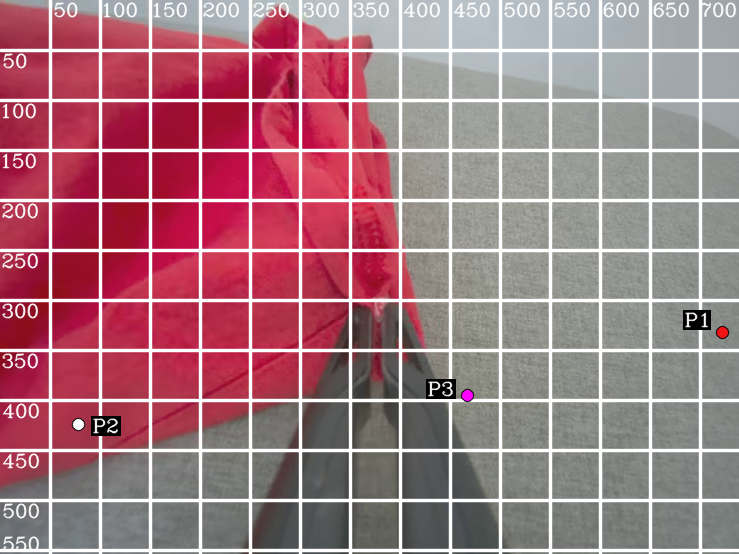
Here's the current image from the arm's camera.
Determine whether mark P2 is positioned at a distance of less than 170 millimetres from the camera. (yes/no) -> Yes
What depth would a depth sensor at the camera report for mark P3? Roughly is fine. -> 117 millimetres
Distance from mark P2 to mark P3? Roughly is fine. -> 108 millimetres
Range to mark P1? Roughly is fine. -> 144 millimetres
